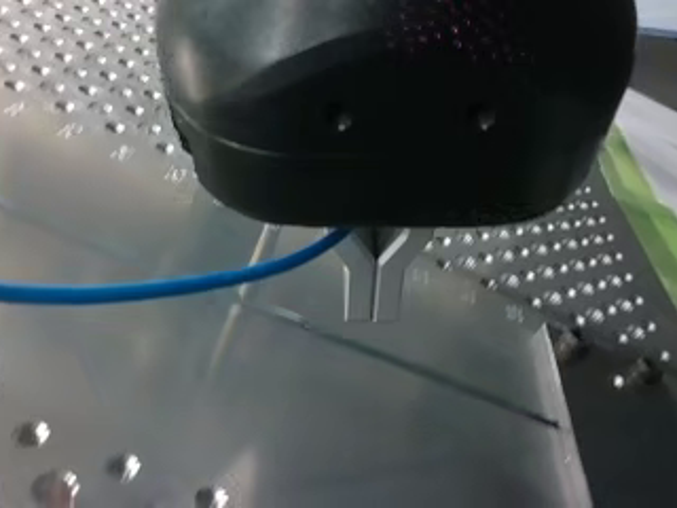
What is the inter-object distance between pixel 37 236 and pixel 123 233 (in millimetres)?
25

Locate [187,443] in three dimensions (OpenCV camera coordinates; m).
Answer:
(-0.035, 0.043, 0.146)

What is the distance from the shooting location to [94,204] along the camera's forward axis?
0.670 feet

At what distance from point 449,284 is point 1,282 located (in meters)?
0.156

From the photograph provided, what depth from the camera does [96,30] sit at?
312 millimetres

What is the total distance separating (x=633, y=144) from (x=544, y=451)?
444 mm

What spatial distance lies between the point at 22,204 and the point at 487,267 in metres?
0.179

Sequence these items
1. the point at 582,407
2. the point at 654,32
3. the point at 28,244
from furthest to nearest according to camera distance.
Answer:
the point at 654,32 > the point at 582,407 > the point at 28,244

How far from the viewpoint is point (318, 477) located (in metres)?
0.152

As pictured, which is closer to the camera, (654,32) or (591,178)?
(591,178)

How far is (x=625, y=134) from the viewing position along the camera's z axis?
0.579 metres

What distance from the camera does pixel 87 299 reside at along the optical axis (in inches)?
6.62

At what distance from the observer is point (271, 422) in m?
0.161

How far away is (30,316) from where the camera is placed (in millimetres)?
158

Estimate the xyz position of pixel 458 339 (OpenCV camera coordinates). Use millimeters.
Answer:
(41, 30, 223)

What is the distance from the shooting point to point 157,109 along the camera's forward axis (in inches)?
10.80

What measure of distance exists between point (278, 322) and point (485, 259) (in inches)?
4.84

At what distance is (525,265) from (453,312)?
6.9cm

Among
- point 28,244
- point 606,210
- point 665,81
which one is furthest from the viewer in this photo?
point 665,81

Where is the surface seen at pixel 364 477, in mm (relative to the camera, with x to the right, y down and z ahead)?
(7, 55, 158)

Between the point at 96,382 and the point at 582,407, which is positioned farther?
the point at 582,407

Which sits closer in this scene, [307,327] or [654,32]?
[307,327]

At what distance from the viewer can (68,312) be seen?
164 mm
